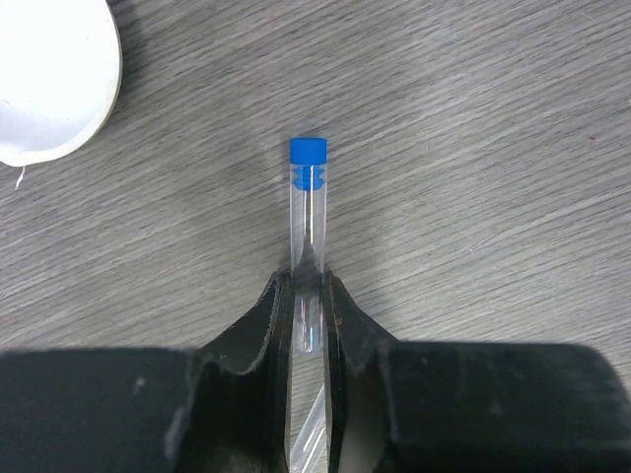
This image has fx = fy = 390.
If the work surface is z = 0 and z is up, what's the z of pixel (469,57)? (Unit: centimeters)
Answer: Relative to the work surface, the height of pixel (469,57) is 0.0 cm.
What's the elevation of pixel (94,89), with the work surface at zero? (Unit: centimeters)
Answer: Relative to the work surface, the height of pixel (94,89) is 1.7 cm.
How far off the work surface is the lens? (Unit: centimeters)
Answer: The lens's height over the work surface is 14.1 cm.
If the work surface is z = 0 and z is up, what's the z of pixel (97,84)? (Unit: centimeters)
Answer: Measured up from the work surface, pixel (97,84) is at 1.8 cm.
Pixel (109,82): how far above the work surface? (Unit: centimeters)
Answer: Pixel (109,82) is 2.1 cm above the work surface.
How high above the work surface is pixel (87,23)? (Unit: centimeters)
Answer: Relative to the work surface, the height of pixel (87,23) is 1.8 cm.
